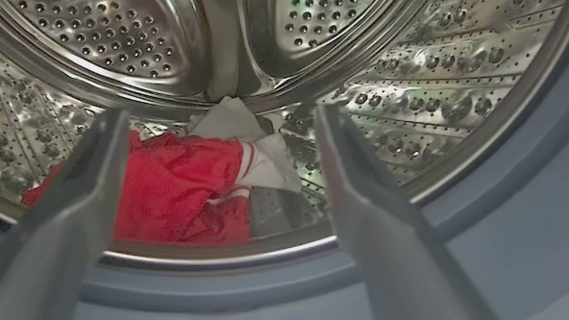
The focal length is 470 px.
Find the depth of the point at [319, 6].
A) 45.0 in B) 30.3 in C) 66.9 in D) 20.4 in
D
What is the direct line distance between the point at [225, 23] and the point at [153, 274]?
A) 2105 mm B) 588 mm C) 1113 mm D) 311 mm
D
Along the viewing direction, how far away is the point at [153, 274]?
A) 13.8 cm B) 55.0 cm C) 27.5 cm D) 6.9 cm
C
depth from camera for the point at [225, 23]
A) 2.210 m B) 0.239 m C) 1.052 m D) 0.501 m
D
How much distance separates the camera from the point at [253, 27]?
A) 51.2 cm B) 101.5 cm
A
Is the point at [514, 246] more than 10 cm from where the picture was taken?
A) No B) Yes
B
